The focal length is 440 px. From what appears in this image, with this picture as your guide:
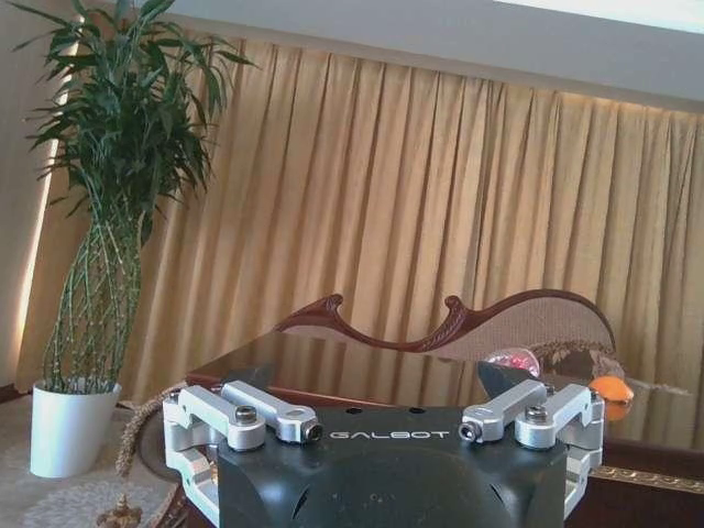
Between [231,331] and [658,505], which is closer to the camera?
[658,505]

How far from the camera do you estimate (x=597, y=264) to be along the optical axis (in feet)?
8.665

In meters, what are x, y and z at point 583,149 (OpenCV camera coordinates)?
(1.446, -0.758, 2.701)

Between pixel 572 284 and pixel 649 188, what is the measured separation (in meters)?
0.797

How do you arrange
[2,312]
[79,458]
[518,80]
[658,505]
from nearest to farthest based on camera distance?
[658,505]
[79,458]
[2,312]
[518,80]

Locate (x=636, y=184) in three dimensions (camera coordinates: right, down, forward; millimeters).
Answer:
(1770, -534, 2684)

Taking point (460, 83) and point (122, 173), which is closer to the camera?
point (122, 173)

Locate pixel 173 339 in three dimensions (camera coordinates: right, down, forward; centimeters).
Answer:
(-106.5, 41.3, 255.1)

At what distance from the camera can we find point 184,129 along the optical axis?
1.910m

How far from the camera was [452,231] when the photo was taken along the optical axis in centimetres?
258.9

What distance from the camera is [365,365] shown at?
64.2 cm

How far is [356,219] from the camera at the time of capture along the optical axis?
2611 millimetres

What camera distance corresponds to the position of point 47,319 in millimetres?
2490

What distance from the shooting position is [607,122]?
8.900 feet

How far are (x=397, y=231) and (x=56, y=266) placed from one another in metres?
2.017

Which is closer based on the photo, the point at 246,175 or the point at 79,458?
the point at 79,458

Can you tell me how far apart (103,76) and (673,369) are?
3431 mm

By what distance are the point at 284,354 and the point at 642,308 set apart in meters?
2.744

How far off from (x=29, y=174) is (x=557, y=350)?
2.861 m

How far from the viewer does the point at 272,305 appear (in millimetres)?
2585

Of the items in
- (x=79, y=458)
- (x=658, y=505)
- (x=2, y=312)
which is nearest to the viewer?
(x=658, y=505)

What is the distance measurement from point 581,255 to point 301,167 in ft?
5.902

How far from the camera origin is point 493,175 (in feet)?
8.736
